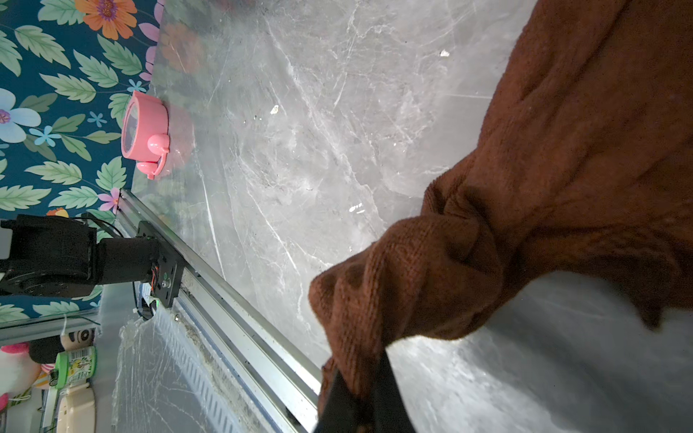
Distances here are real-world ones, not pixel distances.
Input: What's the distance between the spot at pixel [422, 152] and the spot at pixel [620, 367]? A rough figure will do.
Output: The distance is about 130 mm.
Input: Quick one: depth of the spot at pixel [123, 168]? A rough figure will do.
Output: Estimated at 603 mm.
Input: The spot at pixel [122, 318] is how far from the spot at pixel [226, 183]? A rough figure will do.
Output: 443 mm or so.
